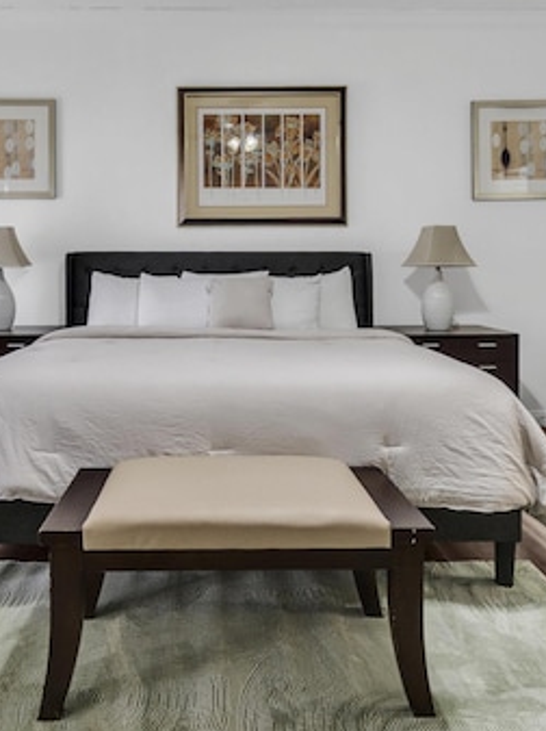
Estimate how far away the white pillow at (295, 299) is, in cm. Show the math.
Opposite edges: (295, 276), (295, 330)
Actual size ≈ 31.2 cm
Size in the image = 330 − 276 = 54 px
Focal length ≈ 740 px
Distance from the camera = focal length × actual size ÷ size in the image = 740 × 31.2 ÷ 54 = 427.6 cm
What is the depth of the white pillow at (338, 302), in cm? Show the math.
Opposite edges: (342, 267), (348, 330)
Actual size ≈ 37.5 cm
Size in the image = √((348 − 342)² + (330 − 267)²) = 63 px
Distance from the camera = focal length × actual size ÷ size in the image = 740 × 37.5 ÷ 63 = 440.5 cm
